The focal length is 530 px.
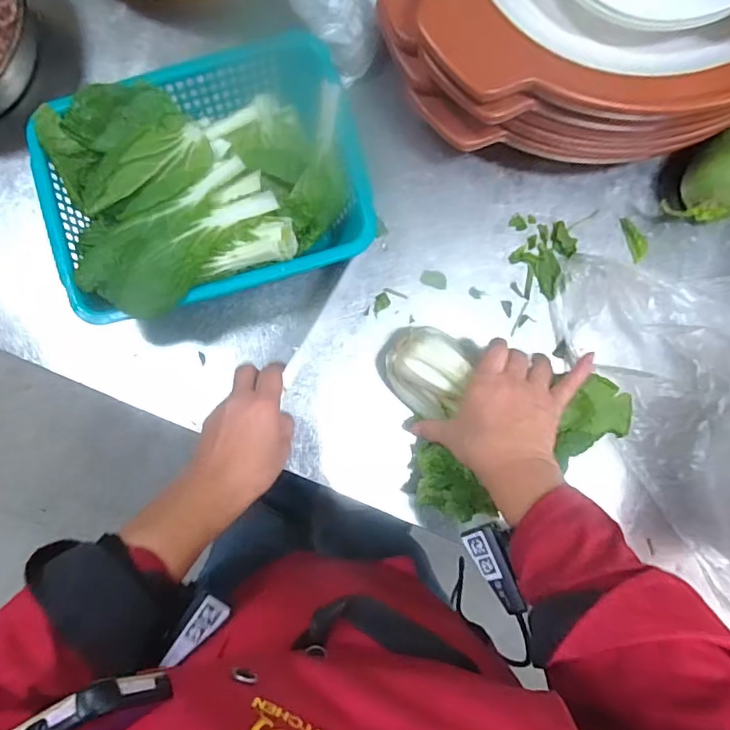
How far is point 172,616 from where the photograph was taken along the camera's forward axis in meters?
0.379

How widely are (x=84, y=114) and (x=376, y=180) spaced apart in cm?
29.9

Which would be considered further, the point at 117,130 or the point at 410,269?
the point at 410,269

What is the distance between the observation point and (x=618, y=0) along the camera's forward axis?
472 mm

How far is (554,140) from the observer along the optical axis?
0.534 m

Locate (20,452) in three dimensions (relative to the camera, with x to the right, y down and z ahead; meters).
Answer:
(-0.932, 0.237, 1.289)

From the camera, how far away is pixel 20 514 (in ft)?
4.324

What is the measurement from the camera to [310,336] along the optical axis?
0.565 metres

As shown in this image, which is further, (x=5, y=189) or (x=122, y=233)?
(x=5, y=189)

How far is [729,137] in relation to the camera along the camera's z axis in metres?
0.563

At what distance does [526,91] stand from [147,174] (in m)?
0.333

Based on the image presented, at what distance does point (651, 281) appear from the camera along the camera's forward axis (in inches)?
21.81

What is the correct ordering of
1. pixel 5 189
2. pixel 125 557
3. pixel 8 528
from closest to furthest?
1. pixel 125 557
2. pixel 5 189
3. pixel 8 528

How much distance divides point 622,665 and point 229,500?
276 millimetres

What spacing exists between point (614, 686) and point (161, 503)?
31.9 centimetres

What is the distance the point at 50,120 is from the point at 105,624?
442mm

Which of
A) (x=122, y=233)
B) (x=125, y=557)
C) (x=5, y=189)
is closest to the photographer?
(x=125, y=557)

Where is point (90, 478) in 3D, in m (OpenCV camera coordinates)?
(-0.790, 0.325, 1.397)

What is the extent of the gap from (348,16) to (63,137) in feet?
0.974

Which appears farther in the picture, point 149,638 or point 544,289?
point 544,289

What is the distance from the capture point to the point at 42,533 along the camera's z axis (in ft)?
4.419

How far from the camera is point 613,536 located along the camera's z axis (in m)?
0.394

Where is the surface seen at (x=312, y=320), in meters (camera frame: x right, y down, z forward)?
(-0.062, -0.047, 0.570)
